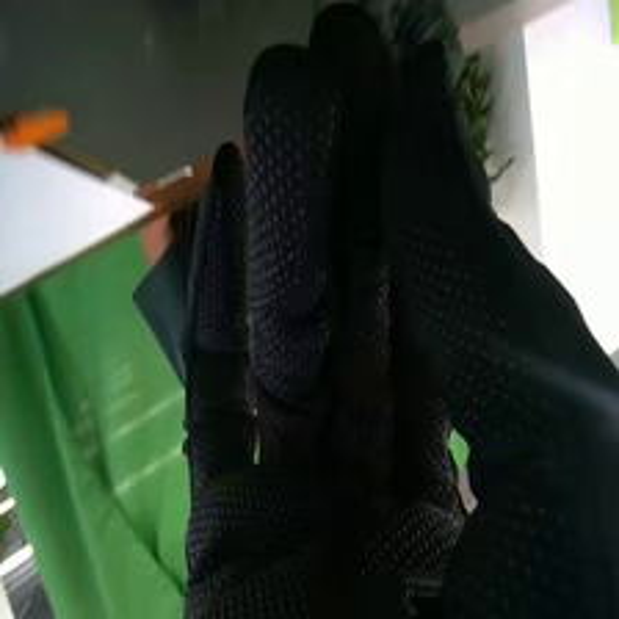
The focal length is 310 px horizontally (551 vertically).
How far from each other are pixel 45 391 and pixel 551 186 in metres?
2.839

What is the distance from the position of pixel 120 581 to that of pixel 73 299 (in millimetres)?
618

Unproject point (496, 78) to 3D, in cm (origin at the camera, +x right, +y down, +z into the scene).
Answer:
(141.5, -99.3, 238.8)

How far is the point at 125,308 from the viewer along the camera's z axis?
3.762ft

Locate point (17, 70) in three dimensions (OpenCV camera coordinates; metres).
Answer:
(-0.075, -0.034, 0.079)

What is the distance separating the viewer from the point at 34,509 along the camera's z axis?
1.079 meters

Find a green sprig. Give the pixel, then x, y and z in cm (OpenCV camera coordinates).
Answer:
(476,103), at (133.3, -93.1, 251.8)

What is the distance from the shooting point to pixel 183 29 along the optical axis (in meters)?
0.095

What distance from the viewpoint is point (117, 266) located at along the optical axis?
1.130m

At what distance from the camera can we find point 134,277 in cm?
114.7

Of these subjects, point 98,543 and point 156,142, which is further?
point 98,543

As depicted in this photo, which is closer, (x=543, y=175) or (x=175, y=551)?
(x=175, y=551)

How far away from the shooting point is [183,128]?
159 millimetres

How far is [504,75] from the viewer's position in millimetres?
2332

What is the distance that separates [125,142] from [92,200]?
0.061 m

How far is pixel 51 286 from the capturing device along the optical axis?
1087 mm

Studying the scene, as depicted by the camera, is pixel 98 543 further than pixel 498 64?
No

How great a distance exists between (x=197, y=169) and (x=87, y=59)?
0.152 meters
